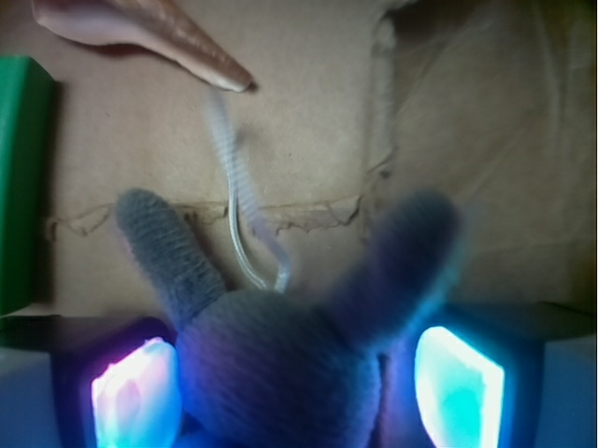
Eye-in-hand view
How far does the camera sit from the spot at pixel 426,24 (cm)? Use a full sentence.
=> The depth of the spot at pixel 426,24 is 7 centimetres.
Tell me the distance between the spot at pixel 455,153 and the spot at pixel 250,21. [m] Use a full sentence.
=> The vector from the spot at pixel 455,153 to the spot at pixel 250,21 has a length of 0.06 metres.
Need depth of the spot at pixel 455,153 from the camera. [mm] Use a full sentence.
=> Measured from the camera, the spot at pixel 455,153 is 69 millimetres away.
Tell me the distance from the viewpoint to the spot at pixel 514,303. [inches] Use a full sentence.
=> The range from the camera to the spot at pixel 514,303 is 3 inches.
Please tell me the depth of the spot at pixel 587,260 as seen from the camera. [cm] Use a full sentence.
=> The depth of the spot at pixel 587,260 is 7 centimetres.
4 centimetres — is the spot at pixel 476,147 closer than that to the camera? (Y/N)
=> N
